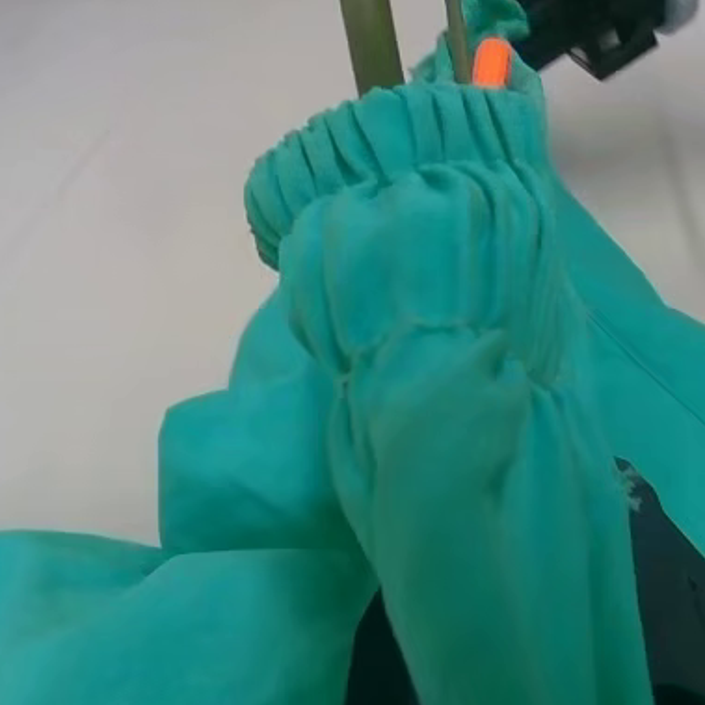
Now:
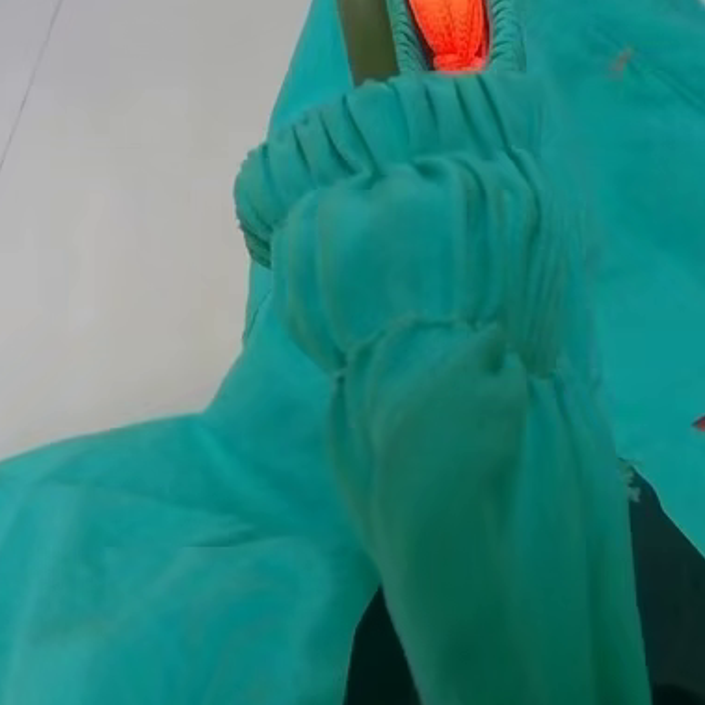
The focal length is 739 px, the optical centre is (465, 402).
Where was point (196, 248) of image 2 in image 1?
[175, 397]
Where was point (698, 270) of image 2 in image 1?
hidden
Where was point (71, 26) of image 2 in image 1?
[118, 166]
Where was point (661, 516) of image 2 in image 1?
on the gripper
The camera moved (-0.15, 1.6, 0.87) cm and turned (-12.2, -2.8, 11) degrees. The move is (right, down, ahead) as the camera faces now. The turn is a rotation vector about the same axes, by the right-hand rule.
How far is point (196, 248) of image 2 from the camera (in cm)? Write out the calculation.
In image 1: (175, 397)
Lens distortion: small
Corrected for the turn = (175, 397) rotated by (12.2, 2.8, -11) degrees = (201, 292)
Shift in y = 292 - 248 = 44 px
Pixels from centre = 292 - 402 = -110 px
Depth = (focal length * move down - pixels from centre * move ahead) / shift = (739 * 1.6 - (-110) * 0.87) / 44 = (1182.4 - (-95.7)) / 44 = 1278.1 / 44 = 29.0 cm
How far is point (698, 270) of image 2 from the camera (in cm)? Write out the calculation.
In image 1: hidden, so can't triangulate
Depth by eye: about 21.5 cm
